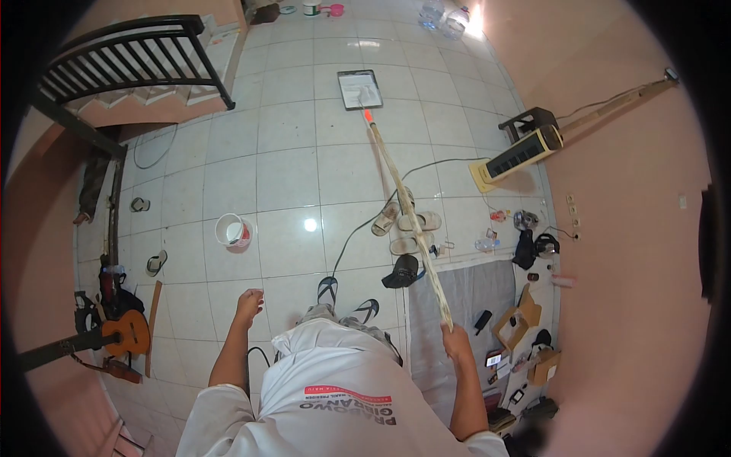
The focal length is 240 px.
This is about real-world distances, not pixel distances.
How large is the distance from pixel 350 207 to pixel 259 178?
61.0cm

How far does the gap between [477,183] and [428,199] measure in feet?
1.448

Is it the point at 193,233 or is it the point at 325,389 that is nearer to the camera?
the point at 325,389

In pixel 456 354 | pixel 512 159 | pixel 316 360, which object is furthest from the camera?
pixel 512 159

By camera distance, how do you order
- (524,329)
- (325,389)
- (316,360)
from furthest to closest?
(524,329), (316,360), (325,389)

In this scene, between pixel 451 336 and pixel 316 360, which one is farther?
pixel 451 336

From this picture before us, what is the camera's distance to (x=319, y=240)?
1.384 meters

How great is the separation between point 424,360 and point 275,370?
129.6 cm

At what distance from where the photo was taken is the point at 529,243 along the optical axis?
5.038 ft

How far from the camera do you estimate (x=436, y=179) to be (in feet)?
4.965

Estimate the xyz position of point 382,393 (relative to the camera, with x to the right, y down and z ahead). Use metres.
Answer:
(0.034, 0.223, 0.295)

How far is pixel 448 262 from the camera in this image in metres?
1.474

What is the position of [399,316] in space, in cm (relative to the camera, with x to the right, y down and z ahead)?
(25.3, 46.3, 142.3)

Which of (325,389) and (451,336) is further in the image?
(451,336)

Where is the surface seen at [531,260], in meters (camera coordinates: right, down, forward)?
(1.402, 0.144, 1.538)

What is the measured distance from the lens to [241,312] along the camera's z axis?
0.527m

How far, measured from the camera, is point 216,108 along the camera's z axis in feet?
4.217

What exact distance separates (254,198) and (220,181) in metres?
0.287

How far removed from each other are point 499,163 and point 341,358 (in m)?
1.496

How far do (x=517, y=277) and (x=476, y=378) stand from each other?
1.484 m

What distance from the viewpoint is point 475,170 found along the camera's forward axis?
152.7 cm

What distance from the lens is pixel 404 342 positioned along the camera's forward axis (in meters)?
1.402

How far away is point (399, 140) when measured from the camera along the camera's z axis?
1.479m
